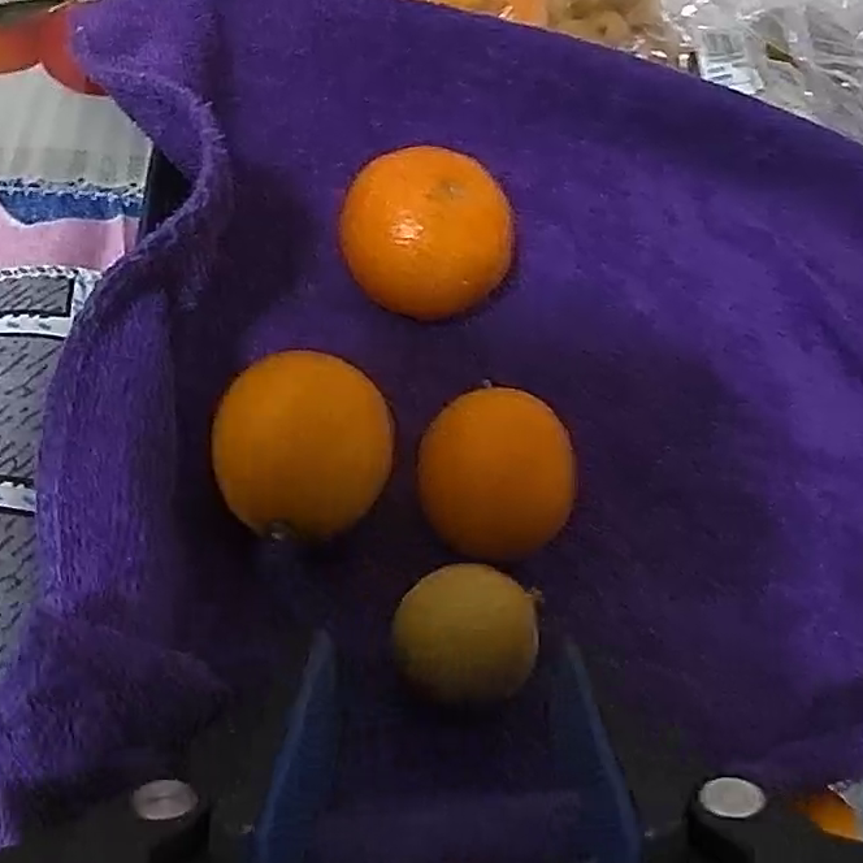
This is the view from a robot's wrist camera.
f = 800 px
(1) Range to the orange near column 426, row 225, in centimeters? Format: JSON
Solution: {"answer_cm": 16.8}
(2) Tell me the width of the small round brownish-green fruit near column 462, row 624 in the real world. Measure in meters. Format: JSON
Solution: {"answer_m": 0.025}
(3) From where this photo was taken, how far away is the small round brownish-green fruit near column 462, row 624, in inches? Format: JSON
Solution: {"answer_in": 5.1}
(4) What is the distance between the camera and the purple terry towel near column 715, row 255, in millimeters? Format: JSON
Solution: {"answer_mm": 243}
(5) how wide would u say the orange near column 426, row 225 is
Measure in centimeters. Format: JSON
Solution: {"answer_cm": 3.9}
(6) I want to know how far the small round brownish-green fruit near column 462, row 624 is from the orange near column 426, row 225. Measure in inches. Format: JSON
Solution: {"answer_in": 3.4}
